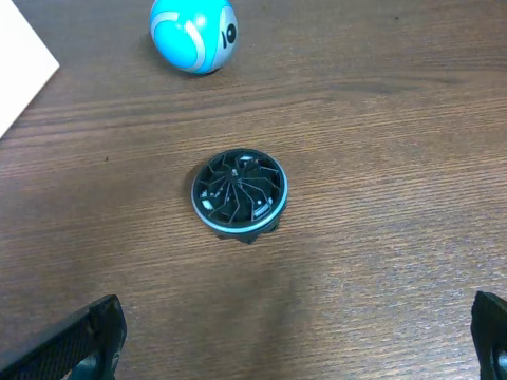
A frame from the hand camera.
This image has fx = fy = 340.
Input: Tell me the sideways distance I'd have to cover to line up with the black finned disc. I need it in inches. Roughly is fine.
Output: Left 1 inch
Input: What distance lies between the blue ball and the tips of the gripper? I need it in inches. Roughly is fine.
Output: Around 8 inches
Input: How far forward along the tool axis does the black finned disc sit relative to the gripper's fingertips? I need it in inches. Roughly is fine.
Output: Around 4 inches
